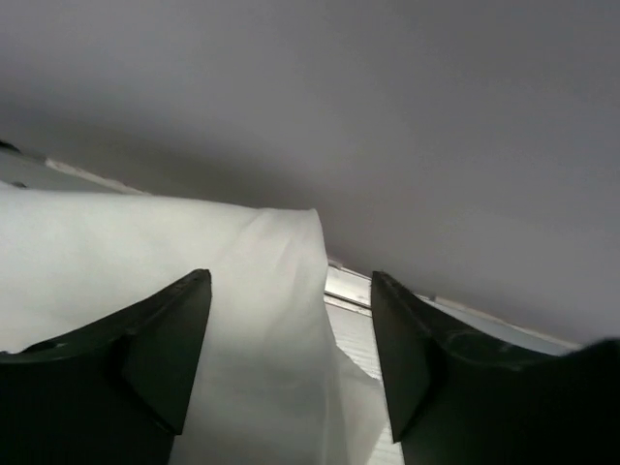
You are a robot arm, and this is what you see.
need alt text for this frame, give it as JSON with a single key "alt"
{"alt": "Two dark gripper fingers near a piece of white fabric, with a plain grey surface behind"}
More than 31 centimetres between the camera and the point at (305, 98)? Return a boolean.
false
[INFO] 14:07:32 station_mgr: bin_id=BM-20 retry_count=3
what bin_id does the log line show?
BM-20
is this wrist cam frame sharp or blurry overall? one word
Blurry
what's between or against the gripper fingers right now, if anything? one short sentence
A piece of white fabric is between the fingers, but they're open and don't look clamped on it.
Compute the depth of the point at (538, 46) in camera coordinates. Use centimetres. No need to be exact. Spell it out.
ten centimetres
